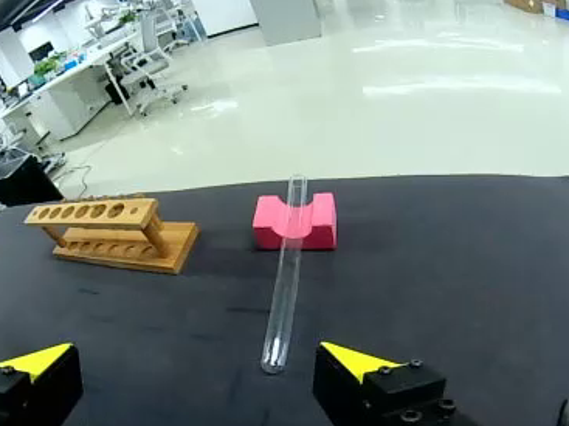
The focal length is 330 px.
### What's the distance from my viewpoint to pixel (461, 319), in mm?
245 millimetres.

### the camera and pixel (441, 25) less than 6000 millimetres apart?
Yes.

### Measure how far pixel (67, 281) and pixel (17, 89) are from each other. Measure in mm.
4088 millimetres.

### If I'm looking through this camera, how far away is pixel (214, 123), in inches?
94 inches.

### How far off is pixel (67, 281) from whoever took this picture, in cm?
37 centimetres.

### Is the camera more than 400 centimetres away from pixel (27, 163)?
No.

